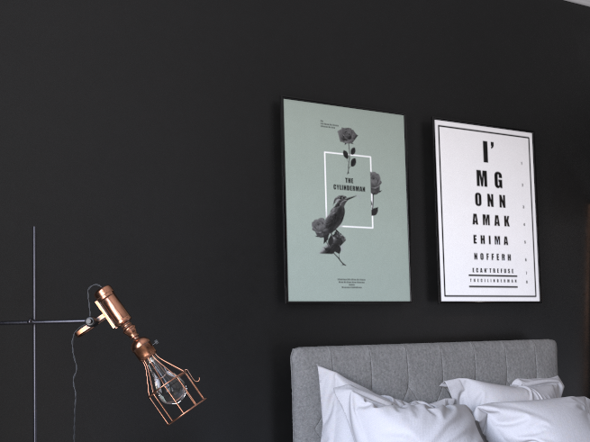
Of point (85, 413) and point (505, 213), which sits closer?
point (85, 413)

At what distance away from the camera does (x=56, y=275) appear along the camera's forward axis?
359cm

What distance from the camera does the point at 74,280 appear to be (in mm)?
3619

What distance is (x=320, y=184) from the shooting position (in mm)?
4224

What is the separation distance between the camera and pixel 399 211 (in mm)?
4435

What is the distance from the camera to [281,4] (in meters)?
4.33

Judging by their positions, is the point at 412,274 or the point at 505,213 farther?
the point at 505,213

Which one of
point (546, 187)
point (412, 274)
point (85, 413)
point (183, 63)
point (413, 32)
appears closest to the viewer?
point (85, 413)

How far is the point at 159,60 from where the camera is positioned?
3967 mm

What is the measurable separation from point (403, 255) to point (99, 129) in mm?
1745

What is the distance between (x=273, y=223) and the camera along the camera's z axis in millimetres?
4119

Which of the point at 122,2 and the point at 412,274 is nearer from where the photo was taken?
the point at 122,2

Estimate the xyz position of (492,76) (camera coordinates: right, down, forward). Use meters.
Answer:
(1.21, -0.89, 4.96)

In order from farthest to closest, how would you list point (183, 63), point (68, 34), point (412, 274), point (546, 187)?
point (546, 187), point (412, 274), point (183, 63), point (68, 34)

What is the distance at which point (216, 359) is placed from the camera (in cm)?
387

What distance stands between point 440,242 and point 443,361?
0.69m

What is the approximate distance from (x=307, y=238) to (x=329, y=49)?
1063 millimetres

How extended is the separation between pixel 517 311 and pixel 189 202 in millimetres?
2160

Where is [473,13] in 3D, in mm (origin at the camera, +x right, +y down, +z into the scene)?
(1089, -1264, 4957)

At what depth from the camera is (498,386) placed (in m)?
4.25

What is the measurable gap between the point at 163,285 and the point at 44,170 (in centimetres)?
74

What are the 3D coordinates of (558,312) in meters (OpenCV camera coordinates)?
(1.66, 0.58, 4.95)

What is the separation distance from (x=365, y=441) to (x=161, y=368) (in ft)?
3.81
